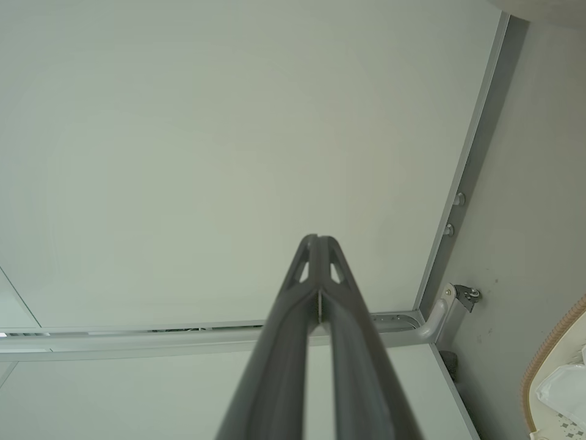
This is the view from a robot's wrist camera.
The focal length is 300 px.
nearer the camera, the surface at (55,94) or the basket at (572,324): basket at (572,324)
nearer the camera, the surface at (468,155) or the surface at (405,348): surface at (468,155)
nearer the camera, the surface at (146,139) or the surface at (434,184): surface at (146,139)
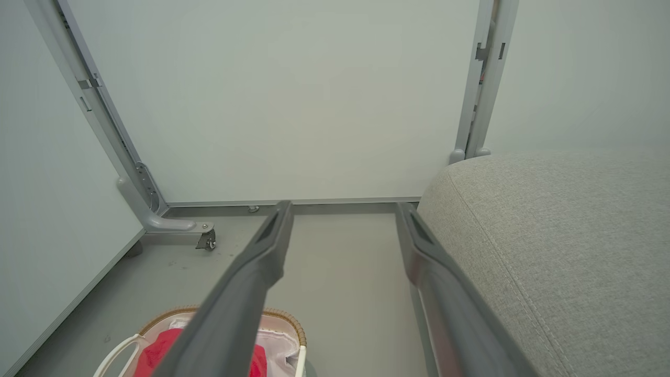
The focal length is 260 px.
nearer the camera, the surface at (505,128) or the basket at (286,320): basket at (286,320)
nearer the camera, the surface at (346,136) or the seat at (555,225): seat at (555,225)
nearer the camera, the surface at (200,43) or the surface at (224,254): surface at (200,43)
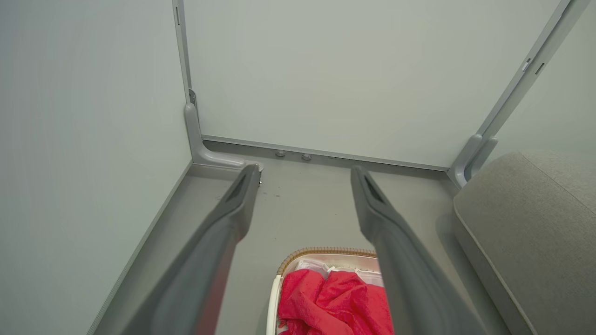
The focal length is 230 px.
nearer the camera, the clothing at (326,298) or the basket at (326,252): clothing
nearer the camera, the surface at (308,189) or the seat at (526,219): seat at (526,219)
nearer the camera, the surface at (326,143) or the surface at (159,212): surface at (159,212)
